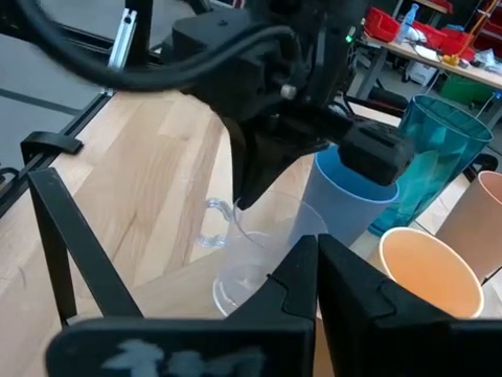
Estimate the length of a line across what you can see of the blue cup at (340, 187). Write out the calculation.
Real size: about 6.8 cm
Endpoints: (314, 162), (373, 219)
Size in the image = sqrt((373 - 314)^2 + (219 - 162)^2) = 82 px
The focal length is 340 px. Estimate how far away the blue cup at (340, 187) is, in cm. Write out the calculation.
Distance = focal length * real size / size in the image = 340 * 6.8 / 82 = 28.2 cm
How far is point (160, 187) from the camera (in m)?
0.424
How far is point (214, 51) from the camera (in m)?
0.141
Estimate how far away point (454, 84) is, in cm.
406.2
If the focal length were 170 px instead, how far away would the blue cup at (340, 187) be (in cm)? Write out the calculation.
Distance = focal length * real size / size in the image = 170 * 6.8 / 82 = 14.1 cm
